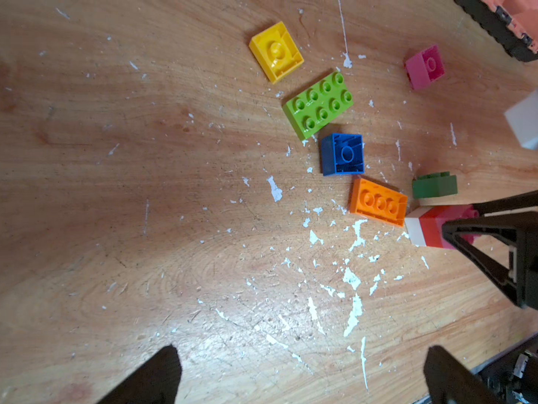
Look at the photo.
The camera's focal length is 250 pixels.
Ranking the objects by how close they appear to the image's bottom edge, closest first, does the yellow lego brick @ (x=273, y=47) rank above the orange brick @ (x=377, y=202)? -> no
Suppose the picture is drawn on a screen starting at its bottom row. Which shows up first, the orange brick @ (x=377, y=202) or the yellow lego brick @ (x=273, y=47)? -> the orange brick
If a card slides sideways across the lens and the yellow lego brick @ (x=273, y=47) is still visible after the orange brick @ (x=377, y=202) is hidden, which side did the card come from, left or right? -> right
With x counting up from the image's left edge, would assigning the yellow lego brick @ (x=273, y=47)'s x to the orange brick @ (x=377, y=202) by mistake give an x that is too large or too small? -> too small
